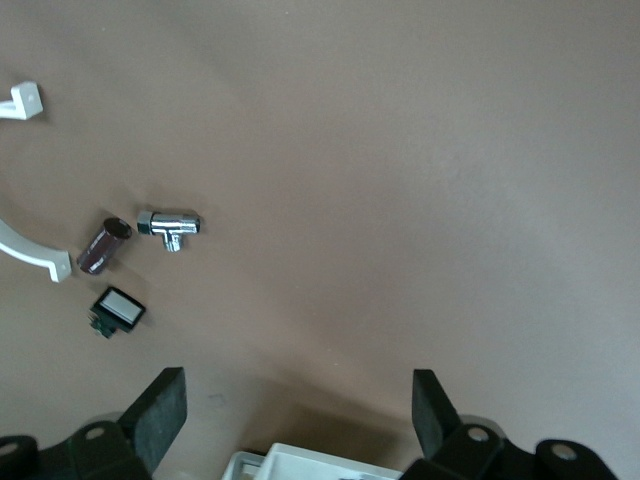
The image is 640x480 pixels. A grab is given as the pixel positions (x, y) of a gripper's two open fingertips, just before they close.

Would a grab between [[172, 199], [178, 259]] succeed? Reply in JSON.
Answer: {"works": true}

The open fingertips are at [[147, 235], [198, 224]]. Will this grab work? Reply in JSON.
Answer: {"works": false, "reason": "finger_hits_object"}

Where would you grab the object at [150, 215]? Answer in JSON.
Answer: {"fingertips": [[170, 204], [173, 253]]}

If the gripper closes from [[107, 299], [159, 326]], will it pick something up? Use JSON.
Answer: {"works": false, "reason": "finger_hits_object"}

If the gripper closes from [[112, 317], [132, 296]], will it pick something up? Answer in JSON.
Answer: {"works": true}

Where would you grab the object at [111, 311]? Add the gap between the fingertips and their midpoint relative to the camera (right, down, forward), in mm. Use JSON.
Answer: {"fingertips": [[87, 293], [154, 318]], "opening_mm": 78, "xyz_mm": [-233, 72, 445]}

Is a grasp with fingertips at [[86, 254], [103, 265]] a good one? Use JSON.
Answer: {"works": false, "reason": "too_narrow"}

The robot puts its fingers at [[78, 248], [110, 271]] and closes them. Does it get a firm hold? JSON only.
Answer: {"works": true}

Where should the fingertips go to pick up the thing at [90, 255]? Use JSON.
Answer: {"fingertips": [[86, 229], [127, 256]]}

